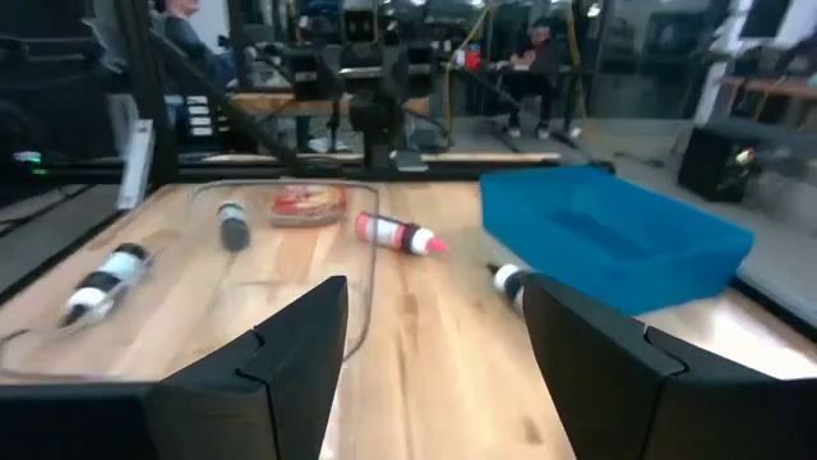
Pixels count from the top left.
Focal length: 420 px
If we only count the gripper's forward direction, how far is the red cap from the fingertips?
34.0 cm
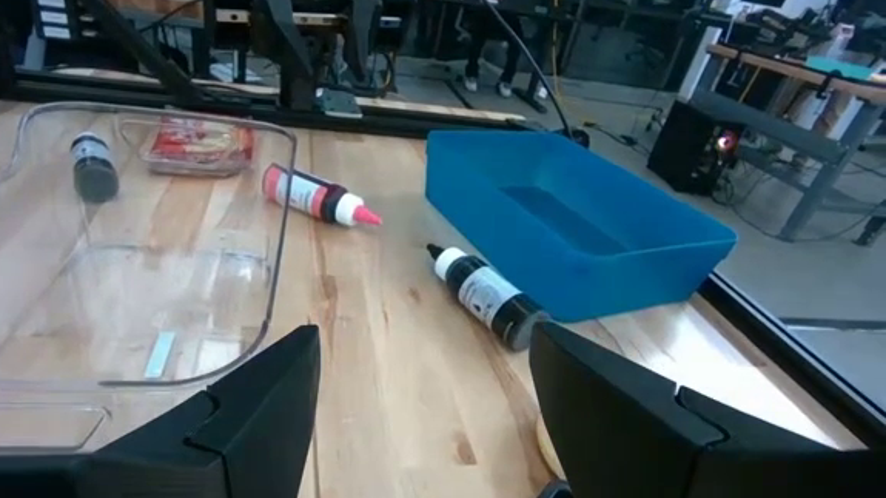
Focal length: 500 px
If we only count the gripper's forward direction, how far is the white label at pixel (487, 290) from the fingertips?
23.5 cm
